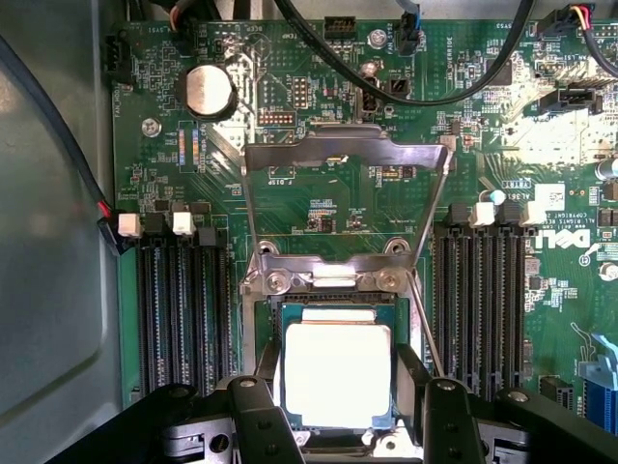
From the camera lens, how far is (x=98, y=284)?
150 mm

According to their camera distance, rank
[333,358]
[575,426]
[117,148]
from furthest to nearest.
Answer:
[117,148] → [333,358] → [575,426]

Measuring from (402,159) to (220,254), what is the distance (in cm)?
8.4

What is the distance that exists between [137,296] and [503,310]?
0.15 metres

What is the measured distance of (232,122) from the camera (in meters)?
0.16

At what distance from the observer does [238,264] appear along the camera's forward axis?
0.16 m

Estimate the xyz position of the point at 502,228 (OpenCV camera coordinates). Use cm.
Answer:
(7.6, -0.3, 14.9)

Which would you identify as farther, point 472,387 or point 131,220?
point 472,387

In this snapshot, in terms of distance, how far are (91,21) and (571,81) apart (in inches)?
7.80

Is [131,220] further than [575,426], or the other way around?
[131,220]

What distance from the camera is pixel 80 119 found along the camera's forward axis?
5.54 inches

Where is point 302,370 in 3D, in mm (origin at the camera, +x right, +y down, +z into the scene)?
(-2, 49, 139)

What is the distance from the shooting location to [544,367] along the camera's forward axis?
0.543ft

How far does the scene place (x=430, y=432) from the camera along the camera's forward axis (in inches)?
3.14

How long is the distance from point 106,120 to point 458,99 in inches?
5.56

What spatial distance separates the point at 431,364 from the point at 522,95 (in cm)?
12.2

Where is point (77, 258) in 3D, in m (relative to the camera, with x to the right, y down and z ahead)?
(-0.084, 0.008, 0.137)

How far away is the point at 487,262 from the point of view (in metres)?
0.16

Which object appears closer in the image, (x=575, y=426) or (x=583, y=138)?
(x=575, y=426)

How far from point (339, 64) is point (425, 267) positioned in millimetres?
88

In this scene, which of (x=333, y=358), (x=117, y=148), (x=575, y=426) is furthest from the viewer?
(x=117, y=148)

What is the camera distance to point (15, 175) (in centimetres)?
10.8

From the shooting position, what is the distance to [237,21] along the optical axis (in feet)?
0.52
